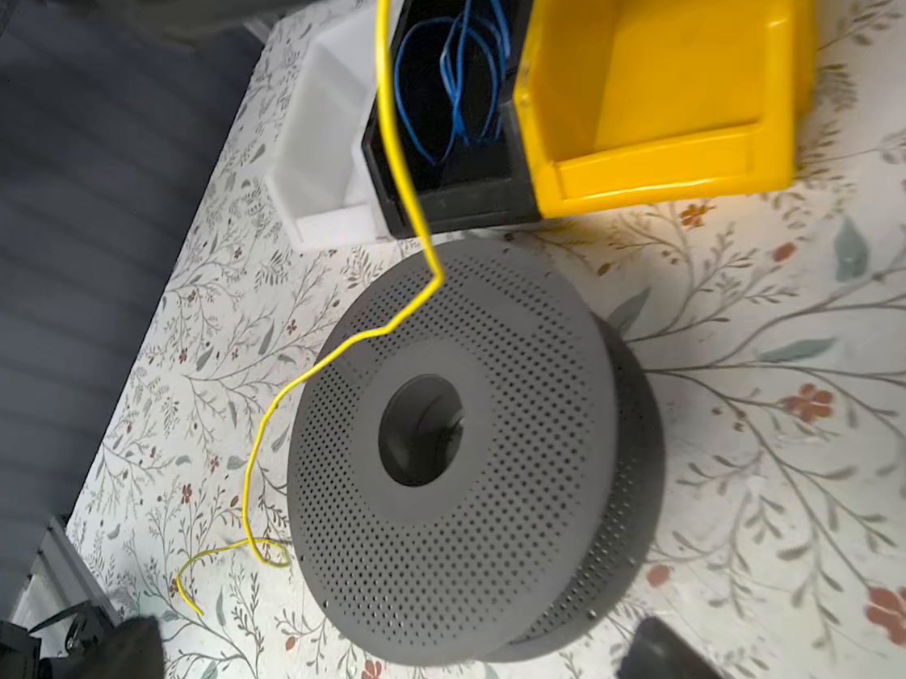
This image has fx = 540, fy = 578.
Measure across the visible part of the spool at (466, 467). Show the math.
Real size: about 18.5 cm
Edges: (347, 351), (612, 609)
Size in the image = sqrt((612 - 347)^2 + (609 - 351)^2) = 370 px
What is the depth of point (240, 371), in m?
0.533
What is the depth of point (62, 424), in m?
0.710
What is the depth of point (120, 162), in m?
0.717
